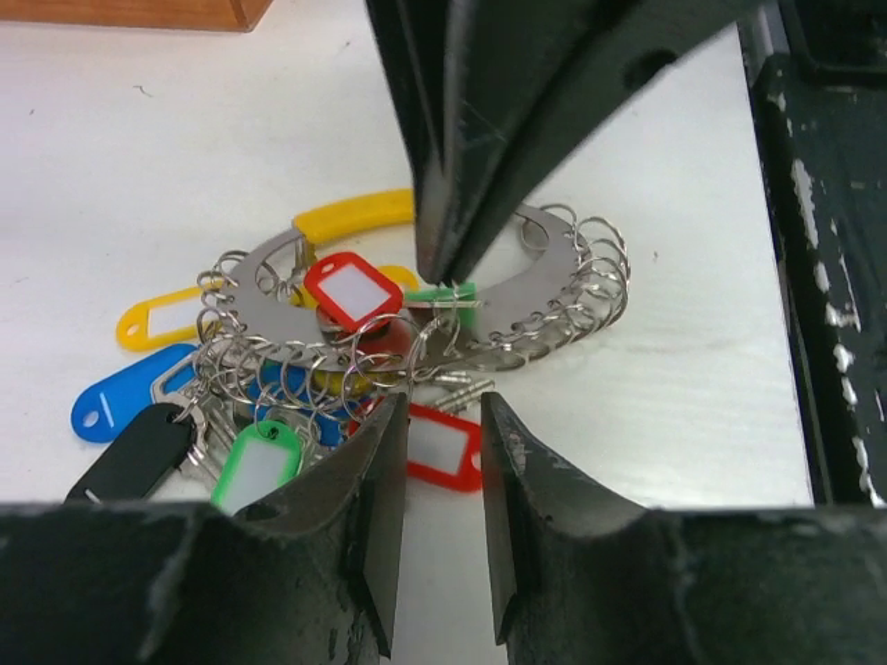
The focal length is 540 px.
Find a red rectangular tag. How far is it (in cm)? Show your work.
Location: (446, 448)
Edges: (443, 489), (445, 414)
Apparent size = √((445 − 443)² + (489 − 414)²) = 75 px
Physical size ≈ 2.3 cm
Distance = focal length × physical size / apparent size = 540 × 2.3 / 75 = 16.6 cm
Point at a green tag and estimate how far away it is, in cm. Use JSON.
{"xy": [456, 294], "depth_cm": 16.2}
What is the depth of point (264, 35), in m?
0.30
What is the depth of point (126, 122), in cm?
27.1
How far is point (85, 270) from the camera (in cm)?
22.1
